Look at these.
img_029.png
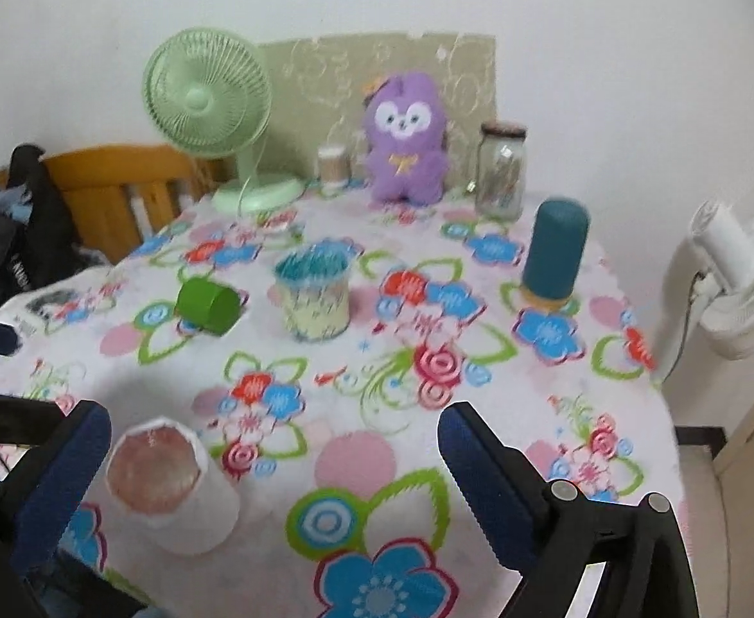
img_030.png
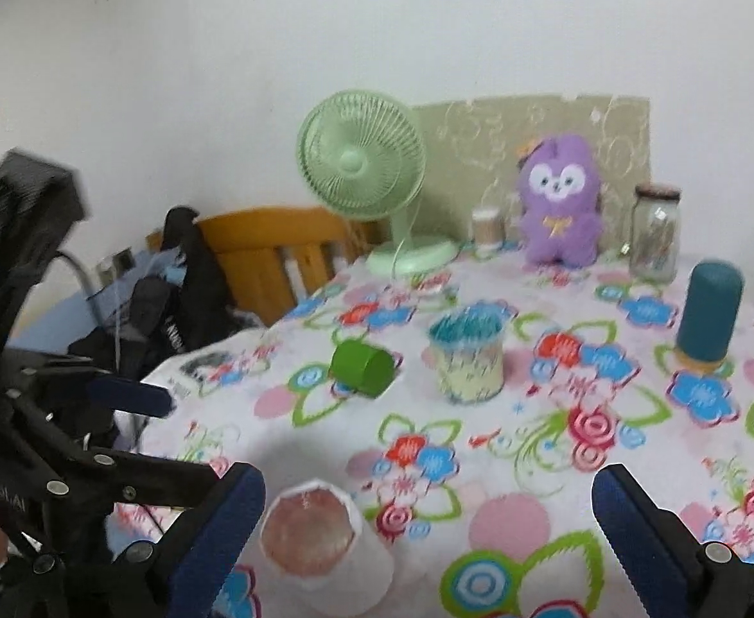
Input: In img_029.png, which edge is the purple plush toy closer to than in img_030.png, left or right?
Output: Left.
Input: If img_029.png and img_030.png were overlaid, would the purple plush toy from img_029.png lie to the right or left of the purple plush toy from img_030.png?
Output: Left.
